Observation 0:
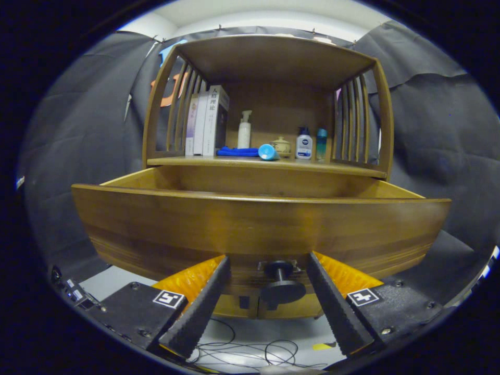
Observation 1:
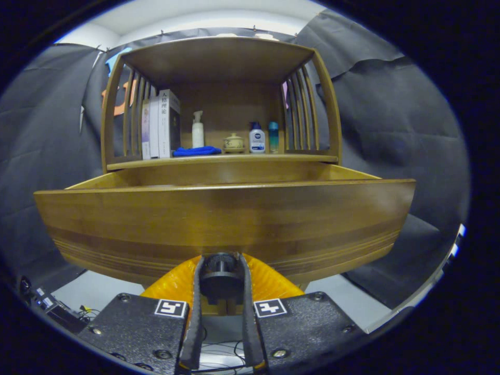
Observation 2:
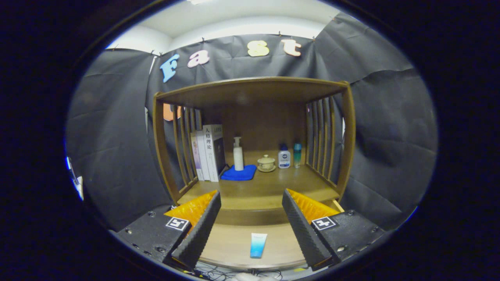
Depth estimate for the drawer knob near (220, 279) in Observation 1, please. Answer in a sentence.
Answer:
Along the camera's viewing axis, the drawer knob near (220, 279) in Observation 1 is 0.098 m out.
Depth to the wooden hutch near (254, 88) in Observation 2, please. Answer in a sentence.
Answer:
The wooden hutch near (254, 88) in Observation 2 appears at a camera distance of 0.316 m.
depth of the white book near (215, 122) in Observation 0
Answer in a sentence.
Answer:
Along the camera's viewing axis, the white book near (215, 122) in Observation 0 is 0.469 m out.
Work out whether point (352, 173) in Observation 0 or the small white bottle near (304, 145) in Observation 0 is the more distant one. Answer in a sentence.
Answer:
Between point (352, 173) in Observation 0 and the small white bottle near (304, 145) in Observation 0, the more distant from the lens is the small white bottle near (304, 145) in Observation 0.
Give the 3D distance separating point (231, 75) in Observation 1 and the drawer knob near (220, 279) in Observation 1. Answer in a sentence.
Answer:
Measured in 3D, the distance from point (231, 75) in Observation 1 to the drawer knob near (220, 279) in Observation 1 is 0.718 m.
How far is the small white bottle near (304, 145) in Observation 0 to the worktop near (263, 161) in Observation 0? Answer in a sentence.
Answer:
In the real scene, the small white bottle near (304, 145) in Observation 0 and the worktop near (263, 161) in Observation 0 are separated by 0.355 m, point to point.
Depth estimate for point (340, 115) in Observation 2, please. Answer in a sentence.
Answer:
Along the camera's viewing axis, point (340, 115) in Observation 2 is 0.847 m out.
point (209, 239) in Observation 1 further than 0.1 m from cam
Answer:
Yep.
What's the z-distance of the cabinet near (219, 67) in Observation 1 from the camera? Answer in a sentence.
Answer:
The z-distance from the camera to the cabinet near (219, 67) in Observation 1 is 0.439 m.
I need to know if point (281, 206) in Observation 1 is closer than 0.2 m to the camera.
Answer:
Yep.
